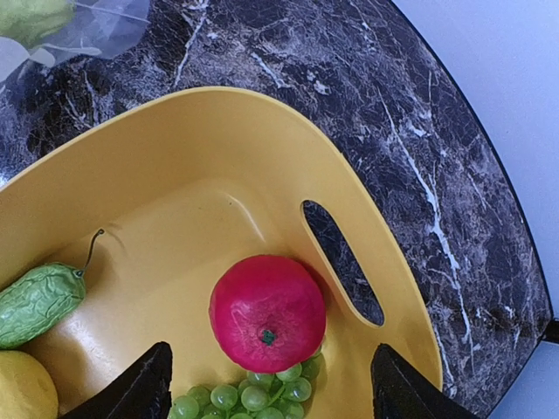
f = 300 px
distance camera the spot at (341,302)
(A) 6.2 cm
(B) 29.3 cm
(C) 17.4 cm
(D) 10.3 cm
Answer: (C) 17.4 cm
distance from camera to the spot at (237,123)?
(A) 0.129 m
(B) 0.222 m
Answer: (A) 0.129 m
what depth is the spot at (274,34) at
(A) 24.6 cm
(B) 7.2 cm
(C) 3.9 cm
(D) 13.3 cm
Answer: (A) 24.6 cm
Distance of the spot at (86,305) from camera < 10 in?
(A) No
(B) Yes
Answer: (B) Yes
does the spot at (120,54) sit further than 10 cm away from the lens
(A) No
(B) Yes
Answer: (B) Yes
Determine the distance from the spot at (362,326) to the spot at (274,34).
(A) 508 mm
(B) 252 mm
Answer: (B) 252 mm
